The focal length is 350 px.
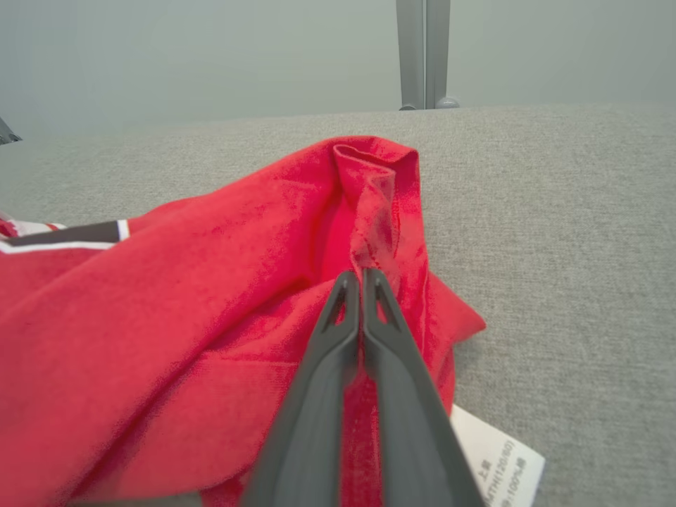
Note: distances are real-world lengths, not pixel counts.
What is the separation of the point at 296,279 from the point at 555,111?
22.2 cm

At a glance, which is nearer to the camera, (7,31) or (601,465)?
(601,465)

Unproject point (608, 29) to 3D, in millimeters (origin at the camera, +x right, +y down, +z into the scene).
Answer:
(328, -272, 396)

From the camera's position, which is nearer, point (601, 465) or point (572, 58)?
point (601, 465)

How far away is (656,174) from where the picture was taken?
177 mm

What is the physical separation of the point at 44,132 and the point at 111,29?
14.72 inches

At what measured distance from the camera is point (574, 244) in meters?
0.153

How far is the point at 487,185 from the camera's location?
0.622 feet

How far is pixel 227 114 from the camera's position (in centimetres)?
62.2

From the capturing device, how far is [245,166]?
0.244 m

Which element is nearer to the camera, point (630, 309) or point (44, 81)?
point (630, 309)

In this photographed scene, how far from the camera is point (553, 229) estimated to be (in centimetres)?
16.1

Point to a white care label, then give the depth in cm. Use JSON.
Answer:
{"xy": [499, 458], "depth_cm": 10.5}

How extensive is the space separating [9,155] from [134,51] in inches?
12.62

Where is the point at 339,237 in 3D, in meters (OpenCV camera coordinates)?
(0.000, -0.007, 0.161)

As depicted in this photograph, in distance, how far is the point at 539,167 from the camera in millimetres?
194

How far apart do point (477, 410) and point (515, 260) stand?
70mm

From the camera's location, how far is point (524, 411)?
0.369ft
